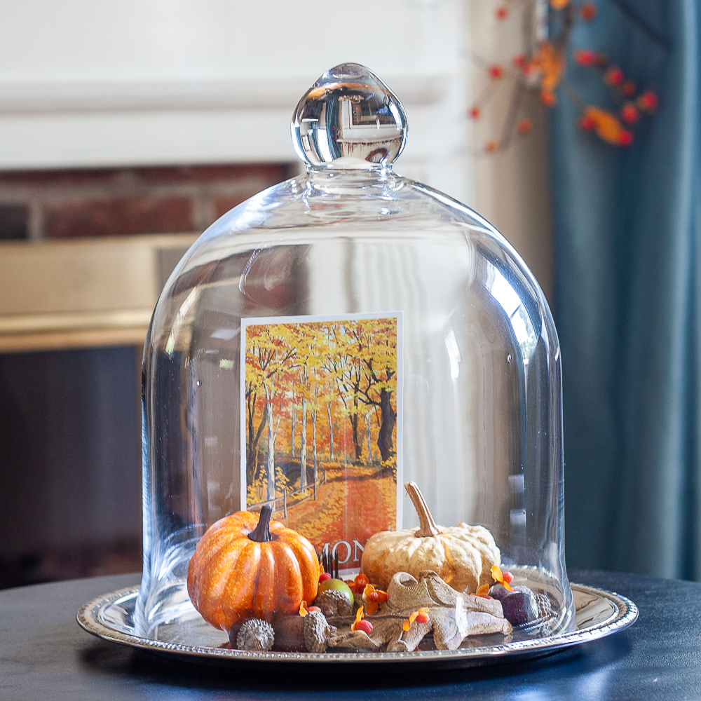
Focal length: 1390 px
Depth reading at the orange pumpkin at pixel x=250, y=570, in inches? 30.9 inches.
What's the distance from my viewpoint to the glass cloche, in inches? 32.9 inches.
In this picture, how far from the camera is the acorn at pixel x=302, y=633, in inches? 30.2 inches.
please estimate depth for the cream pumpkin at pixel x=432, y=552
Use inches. 31.7 inches.
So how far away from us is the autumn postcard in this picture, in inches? 32.8 inches.
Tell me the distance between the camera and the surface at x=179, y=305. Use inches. 34.3 inches.
